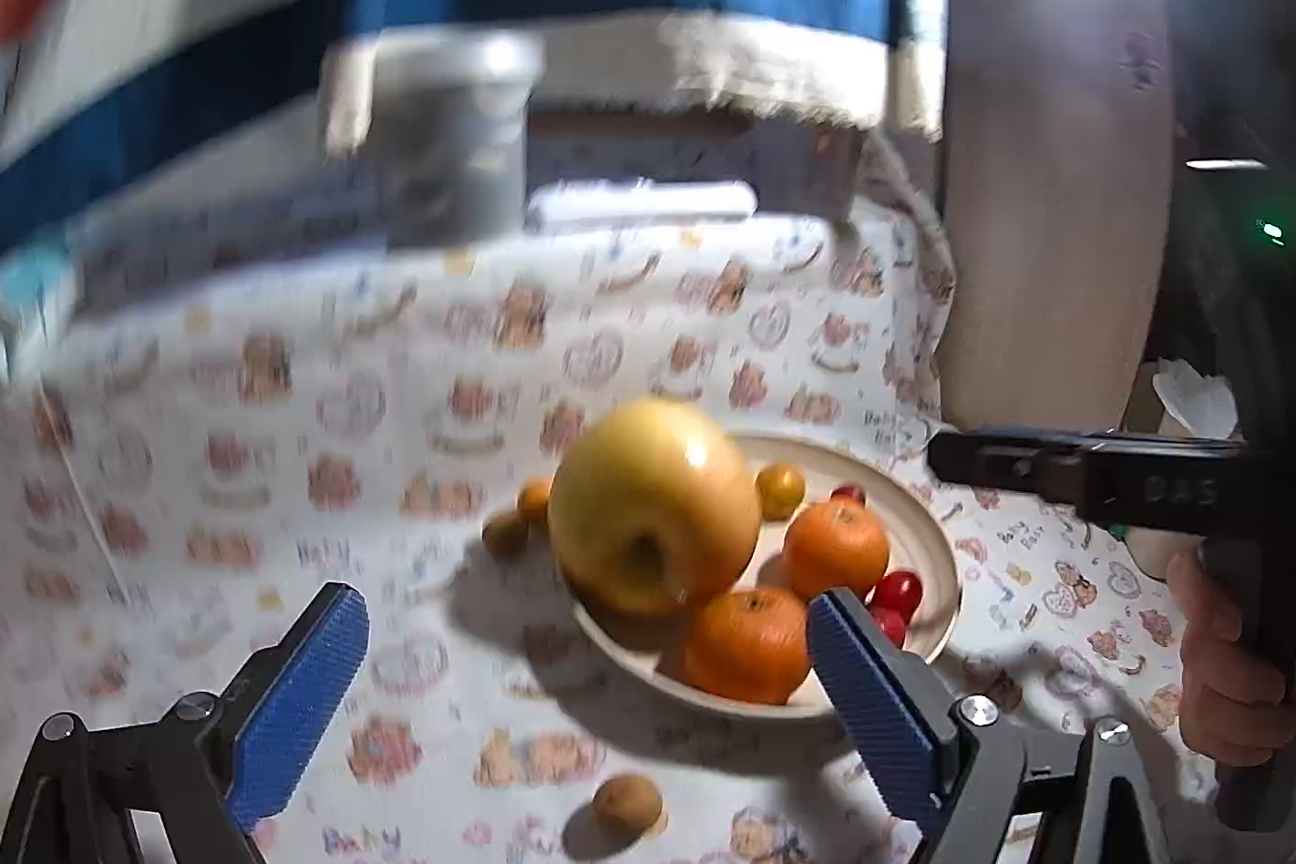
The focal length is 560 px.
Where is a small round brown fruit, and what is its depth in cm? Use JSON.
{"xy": [628, 800], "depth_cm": 15.0}
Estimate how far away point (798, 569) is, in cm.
23.1
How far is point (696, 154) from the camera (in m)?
0.435
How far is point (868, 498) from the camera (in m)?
0.291
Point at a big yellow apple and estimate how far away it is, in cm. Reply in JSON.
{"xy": [653, 496], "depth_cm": 20.2}
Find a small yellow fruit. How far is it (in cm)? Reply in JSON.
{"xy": [779, 483], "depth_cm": 28.9}
